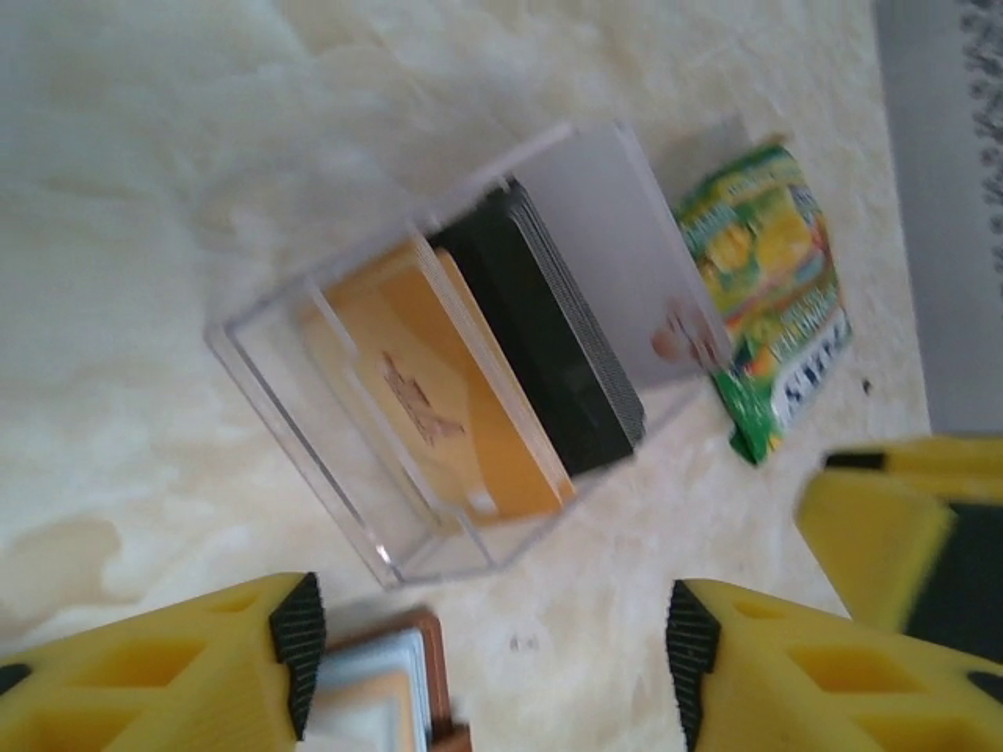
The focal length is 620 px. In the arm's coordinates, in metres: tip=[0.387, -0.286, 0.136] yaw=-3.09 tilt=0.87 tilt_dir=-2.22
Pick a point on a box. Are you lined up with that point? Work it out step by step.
Box: at (300, 408)
Going straight down, the gripper lands at: (254, 543)
Gap right in the picture ≈ 0.011 m
Gap up in the picture ≈ 0.042 m
Picture right, in the arm's axes = (cos(yaw), sin(yaw)) = (cos(-3.09), sin(-3.09)) = (-0.999, -0.052)
Picture up, in the arm's axes = (-sin(yaw), cos(yaw)) = (0.052, -0.999)
Move = gap right · picture right + gap up · picture up = 0.011 · (-0.999, -0.052) + 0.042 · (0.052, -0.999) = (-0.009, -0.043) m
Target = tip + move = (0.387, -0.286) + (-0.009, -0.043) = (0.378, -0.329) m
Distance to move = √((-0.009)² + (-0.043)²) = 0.044 m
Lined up (within 0.02 m)? 0.044 ≥ 0.02, so no
